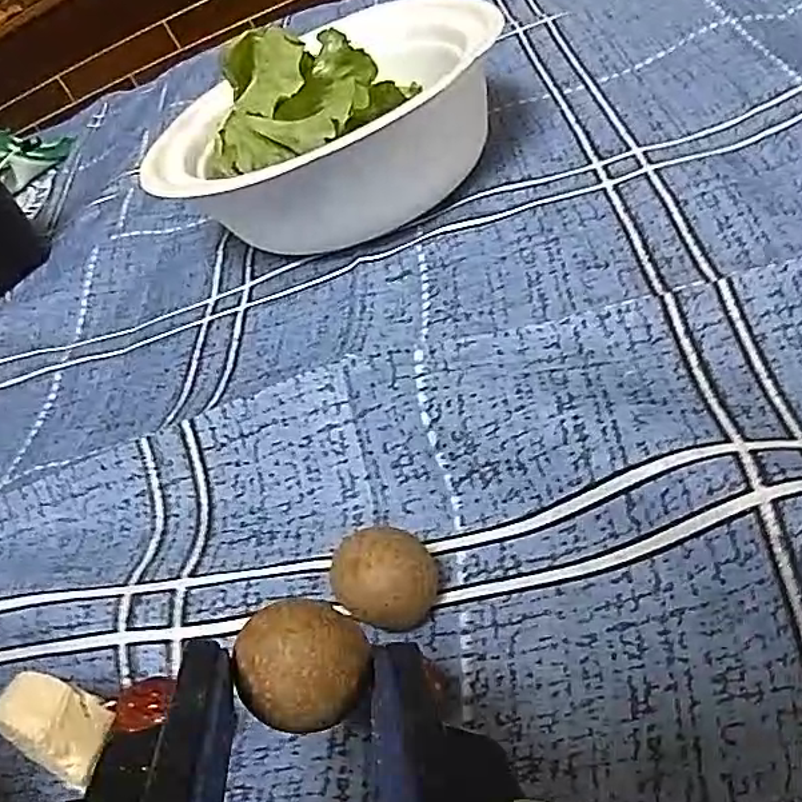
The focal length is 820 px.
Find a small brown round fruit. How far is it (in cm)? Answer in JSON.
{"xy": [299, 654], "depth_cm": 11.7}
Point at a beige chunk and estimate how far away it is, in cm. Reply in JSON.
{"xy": [62, 726], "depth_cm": 17.3}
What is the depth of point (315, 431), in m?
0.221
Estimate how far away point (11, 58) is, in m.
1.102
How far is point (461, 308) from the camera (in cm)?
24.2
